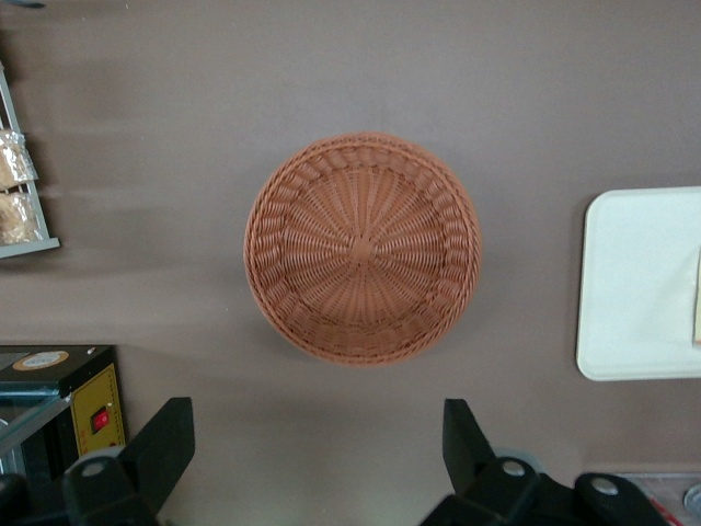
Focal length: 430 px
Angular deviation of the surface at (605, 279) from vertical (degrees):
90
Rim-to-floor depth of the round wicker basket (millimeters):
49
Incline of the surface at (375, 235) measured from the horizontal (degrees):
1
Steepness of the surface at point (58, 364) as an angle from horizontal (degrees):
89
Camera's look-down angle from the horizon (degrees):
79
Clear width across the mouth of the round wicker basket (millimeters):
273
